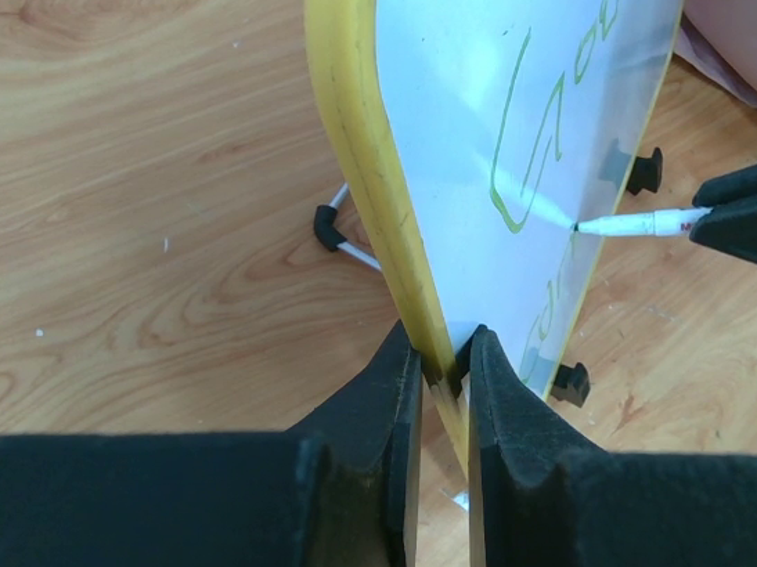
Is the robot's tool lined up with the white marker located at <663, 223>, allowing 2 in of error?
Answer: no
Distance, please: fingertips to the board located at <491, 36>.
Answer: around 7.5 cm
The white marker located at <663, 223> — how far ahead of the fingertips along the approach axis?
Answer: around 7.4 cm
